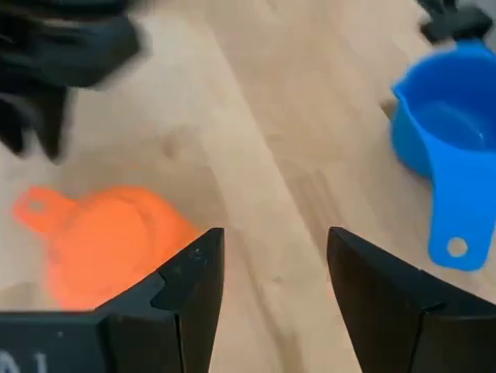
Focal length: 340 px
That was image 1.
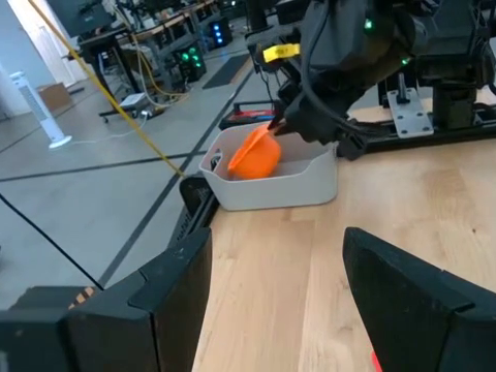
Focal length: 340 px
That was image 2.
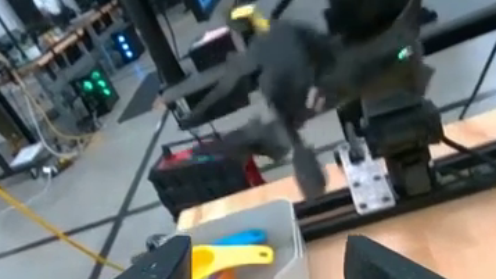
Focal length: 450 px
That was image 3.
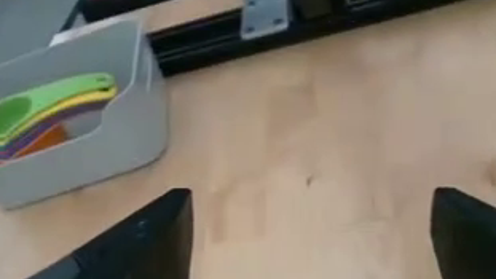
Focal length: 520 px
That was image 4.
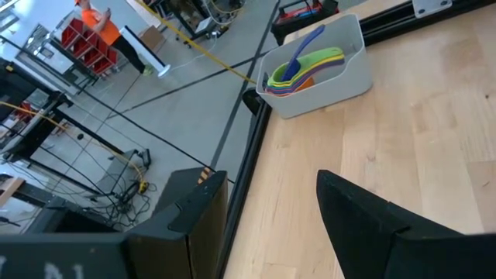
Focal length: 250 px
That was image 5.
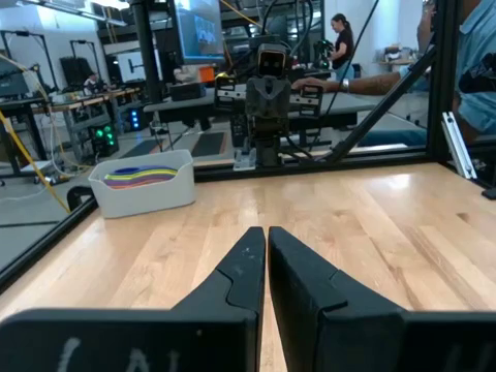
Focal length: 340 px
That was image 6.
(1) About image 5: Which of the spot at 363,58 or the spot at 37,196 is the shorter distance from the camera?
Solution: The spot at 363,58
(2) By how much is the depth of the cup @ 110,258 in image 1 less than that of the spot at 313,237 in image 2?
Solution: 20.5 centimetres
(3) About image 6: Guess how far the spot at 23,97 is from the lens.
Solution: About 387.1 centimetres
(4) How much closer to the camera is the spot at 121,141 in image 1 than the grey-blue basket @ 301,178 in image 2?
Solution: 17.6 centimetres
